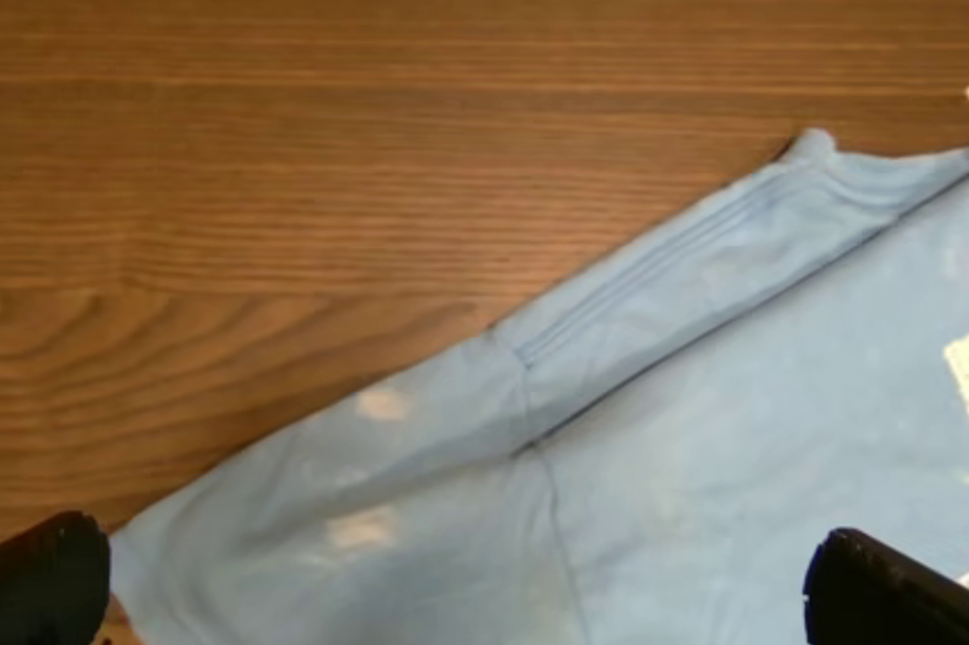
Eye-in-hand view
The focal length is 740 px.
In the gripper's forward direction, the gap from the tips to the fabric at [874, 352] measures 19 centimetres.
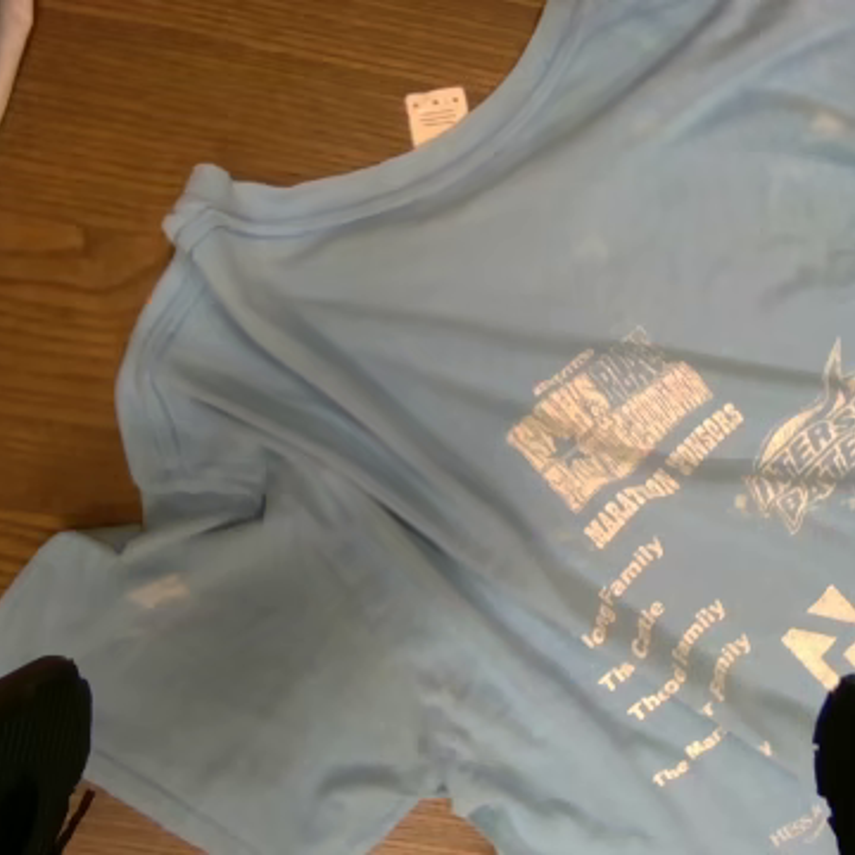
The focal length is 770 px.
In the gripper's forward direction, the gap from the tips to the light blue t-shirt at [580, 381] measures 25 centimetres.
